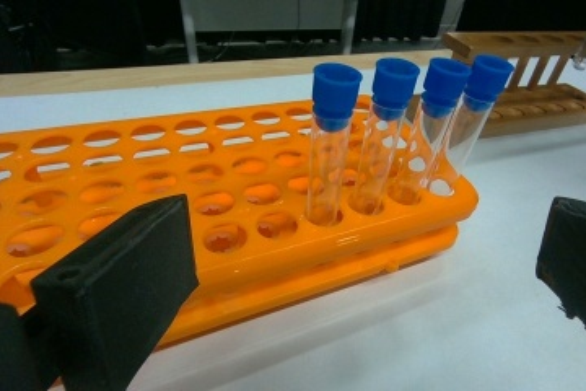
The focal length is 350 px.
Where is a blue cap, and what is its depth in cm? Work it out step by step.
Position in the image: (337, 77)
Edges: (332, 131), (339, 65)
Span in pixels = √((339 − 332)² + (131 − 65)²) = 66 px
Real span ≈ 2.2 cm
Distance from the camera = focal length × real span / span in pixels = 350 × 2.2 / 66 = 11.7 cm
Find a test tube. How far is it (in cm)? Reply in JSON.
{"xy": [396, 77], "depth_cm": 12.3}
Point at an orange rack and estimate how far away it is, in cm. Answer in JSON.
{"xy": [72, 175], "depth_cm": 16.5}
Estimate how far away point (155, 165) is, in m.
0.18
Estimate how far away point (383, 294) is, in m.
0.19
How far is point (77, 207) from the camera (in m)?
0.15
